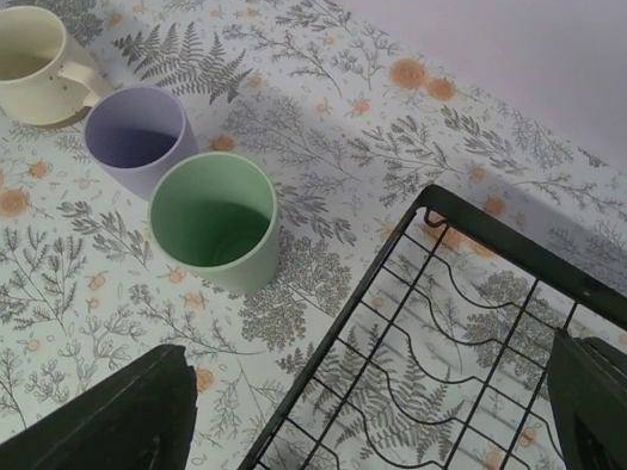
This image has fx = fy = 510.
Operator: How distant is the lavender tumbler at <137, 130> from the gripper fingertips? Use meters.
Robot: Around 0.414 meters.
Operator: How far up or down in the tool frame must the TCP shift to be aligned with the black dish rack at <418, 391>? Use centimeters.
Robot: Down: 26.3 centimeters.
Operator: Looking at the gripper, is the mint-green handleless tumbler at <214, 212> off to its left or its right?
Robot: Left.
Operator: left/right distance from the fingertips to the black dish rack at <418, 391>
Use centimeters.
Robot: Right: 2.9 centimeters.
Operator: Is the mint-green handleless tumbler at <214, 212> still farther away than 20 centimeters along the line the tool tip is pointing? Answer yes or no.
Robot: Yes.
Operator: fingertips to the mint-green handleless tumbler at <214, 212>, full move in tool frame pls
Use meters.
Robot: Left: 0.140 meters; down: 0.126 meters; forward: 0.294 meters.
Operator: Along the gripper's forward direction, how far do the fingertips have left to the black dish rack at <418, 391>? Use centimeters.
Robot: Around 24.1 centimeters.
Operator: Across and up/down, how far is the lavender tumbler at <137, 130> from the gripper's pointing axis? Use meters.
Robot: Left: 0.216 meters; down: 0.073 meters.
